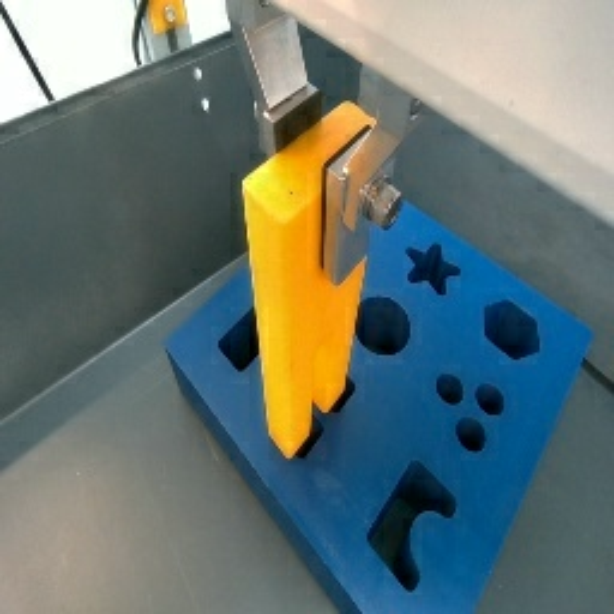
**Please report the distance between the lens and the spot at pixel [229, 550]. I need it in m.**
I'd estimate 0.252 m.

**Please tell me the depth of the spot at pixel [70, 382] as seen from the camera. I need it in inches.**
Looks like 12.5 in.

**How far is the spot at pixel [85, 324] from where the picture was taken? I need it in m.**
Depth: 0.317 m.

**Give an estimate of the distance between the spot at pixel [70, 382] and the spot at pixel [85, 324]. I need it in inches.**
The distance is about 1.5 in.

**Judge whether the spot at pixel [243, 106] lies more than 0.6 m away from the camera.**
No

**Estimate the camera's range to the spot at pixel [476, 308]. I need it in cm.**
I'd say 28.9 cm.

